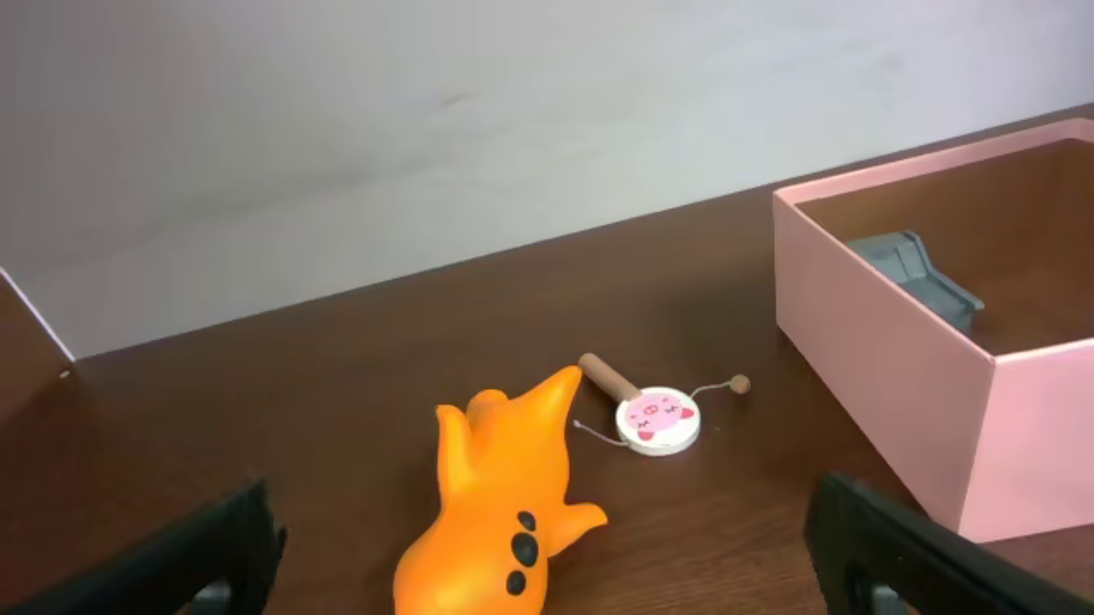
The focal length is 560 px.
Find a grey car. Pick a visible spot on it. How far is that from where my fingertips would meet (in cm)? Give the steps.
Where the fingertips would meet: pixel (544, 505), depth ≈ 9.5 cm
Grey car: pixel (918, 272), depth ≈ 29.3 cm
Forward = object depth − fingertip depth = 29.3 − 9.5 = 19.8 cm
Right of the fingertips ≈ 19.8 cm
Down from the fingertips ≈ -5.3 cm
Total distance = √(forward² + right² + down²) = √(19.8² + 19.8² + (-5.3)²) = 28.5 cm
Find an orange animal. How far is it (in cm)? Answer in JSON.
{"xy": [511, 503], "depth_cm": 24.2}
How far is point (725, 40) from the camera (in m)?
0.55
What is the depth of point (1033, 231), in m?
0.35
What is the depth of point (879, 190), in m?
0.33
